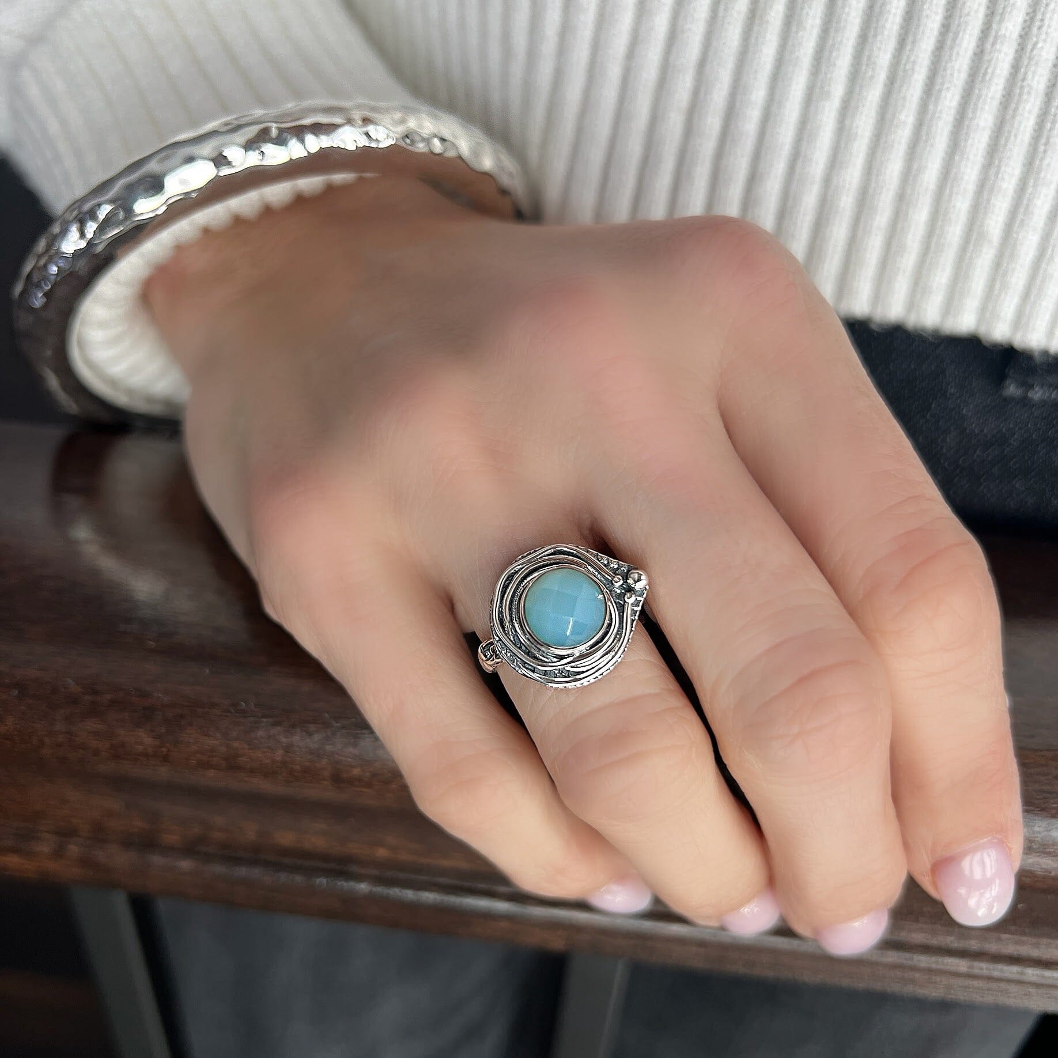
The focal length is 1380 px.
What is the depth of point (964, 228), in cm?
20.7
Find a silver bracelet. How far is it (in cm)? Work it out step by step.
Position in the image: (225, 177)
Opposite edges: (14, 291), (458, 122)
Size in pixels = √((458 - 14)² + (291 - 122)²) = 475 px
Actual size ≈ 6.9 cm
Depth = focal length · actual size / size in pixels = 1380 · 6.9 / 475 = 20.0 cm
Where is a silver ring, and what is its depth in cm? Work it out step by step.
Position in the image: (562, 616)
Opposite edges: (477, 656), (645, 575)
Size in pixels = √((645 - 477)² + (656 - 575)²) = 187 px
Actual size ≈ 2.3 cm
Depth = focal length · actual size / size in pixels = 1380 · 2.3 / 187 = 17.0 cm
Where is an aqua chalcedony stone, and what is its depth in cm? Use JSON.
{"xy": [564, 607], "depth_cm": 16.8}
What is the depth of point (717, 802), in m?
0.165
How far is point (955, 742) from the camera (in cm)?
16.5
